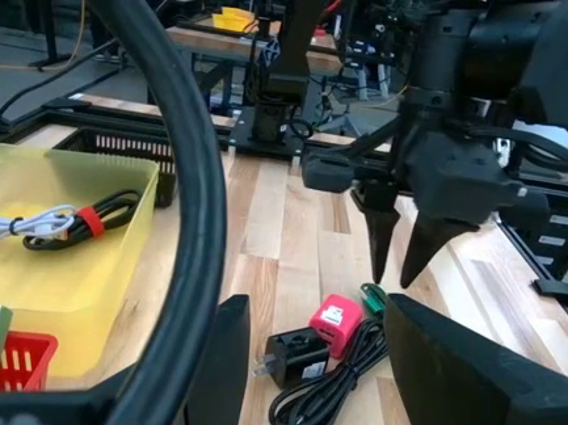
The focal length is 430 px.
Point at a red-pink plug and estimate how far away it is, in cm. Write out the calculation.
Location: (337, 319)
Endpoints: (313, 313), (352, 333)
Apparent span = sqrt((352 - 313)^2 + (333 - 313)^2) = 44 px
Real span: about 3.5 cm
Distance from the camera = focal length * real span / apparent span = 430 * 3.5 / 44 = 34.2 cm
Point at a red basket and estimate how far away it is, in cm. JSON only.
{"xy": [28, 352], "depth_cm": 24.9}
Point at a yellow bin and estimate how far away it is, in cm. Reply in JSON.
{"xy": [60, 287], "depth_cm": 37.2}
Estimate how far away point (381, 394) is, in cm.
32.9
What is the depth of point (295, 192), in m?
0.624
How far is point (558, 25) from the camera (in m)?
0.209
